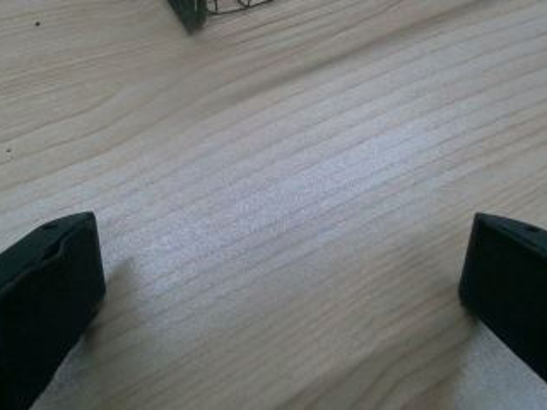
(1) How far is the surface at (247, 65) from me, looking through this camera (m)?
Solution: Close to 0.133 meters.
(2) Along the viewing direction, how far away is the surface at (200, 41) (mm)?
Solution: About 137 millimeters.
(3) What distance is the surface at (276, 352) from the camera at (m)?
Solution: About 0.092 meters from the camera.
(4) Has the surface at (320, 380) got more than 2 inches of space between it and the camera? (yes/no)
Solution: Yes.
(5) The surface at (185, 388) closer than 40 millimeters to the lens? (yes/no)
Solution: No.
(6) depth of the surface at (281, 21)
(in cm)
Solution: It's roughly 14.4 centimeters from the lens.
